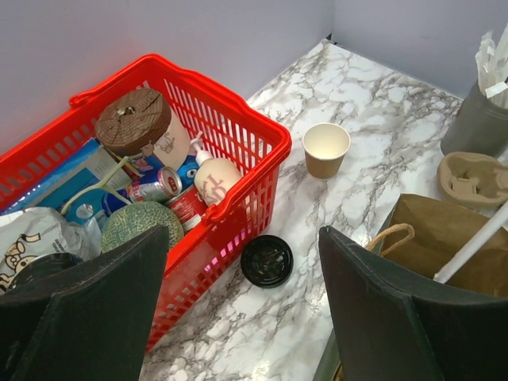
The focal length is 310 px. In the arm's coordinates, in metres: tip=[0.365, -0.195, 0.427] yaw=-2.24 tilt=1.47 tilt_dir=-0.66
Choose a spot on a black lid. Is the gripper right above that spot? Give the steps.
Black lid: pixel (267, 257)
Going straight down, the gripper lands at: (279, 350)
Gap right in the image: about -0.015 m
Gap up in the image: about 0.144 m
Image right, in the arm's axes = (cos(yaw), sin(yaw)) = (cos(-2.24), sin(-2.24)) = (-0.620, -0.784)
Image up, in the arm's axes = (-sin(yaw), cos(yaw)) = (0.784, -0.620)
Move = gap right * image right + gap up * image up = -0.015 * (-0.620, -0.784) + 0.144 * (0.784, -0.620) = (0.122, -0.078) m
Goal = tip + move = (0.365, -0.195) + (0.122, -0.078) = (0.487, -0.273) m
Distance to move = sqrt(0.122^2 + (-0.078)^2) = 0.145 m
Lined up (within 0.02 m)? 0.145 >= 0.02, so no
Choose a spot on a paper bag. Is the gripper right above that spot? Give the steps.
Paper bag: pixel (443, 225)
Going straight down, the gripper lands at: (279, 350)
Gap right in the image: about 0.177 m
Gap up in the image: about 0.078 m
Image right, in the arm's axes = (cos(yaw), sin(yaw)) = (cos(-2.24), sin(-2.24)) = (-0.620, -0.784)
Image up, in the arm's axes = (-sin(yaw), cos(yaw)) = (0.784, -0.620)
Move = gap right * image right + gap up * image up = 0.177 * (-0.620, -0.784) + 0.078 * (0.784, -0.620) = (-0.049, -0.187) m
Goal = tip + move = (0.365, -0.195) + (-0.049, -0.187) = (0.316, -0.382) m
Distance to move = sqrt((-0.049)^2 + (-0.187)^2) = 0.193 m
Lined up (within 0.02 m)? 0.193 >= 0.02, so no
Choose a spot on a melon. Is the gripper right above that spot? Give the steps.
Melon: pixel (135, 218)
Going straight down, the gripper lands at: (279, 350)
Gap right in the image: about -0.192 m
Gap up in the image: about 0.151 m
Image right, in the arm's axes = (cos(yaw), sin(yaw)) = (cos(-2.24), sin(-2.24)) = (-0.620, -0.784)
Image up, in the arm's axes = (-sin(yaw), cos(yaw)) = (0.784, -0.620)
Move = gap right * image right + gap up * image up = -0.192 * (-0.620, -0.784) + 0.151 * (0.784, -0.620) = (0.237, 0.057) m
Goal = tip + move = (0.365, -0.195) + (0.237, 0.057) = (0.602, -0.138) m
Distance to move = sqrt(0.237^2 + 0.057^2) = 0.244 m
Lined up (within 0.02 m)? 0.244 >= 0.02, so no
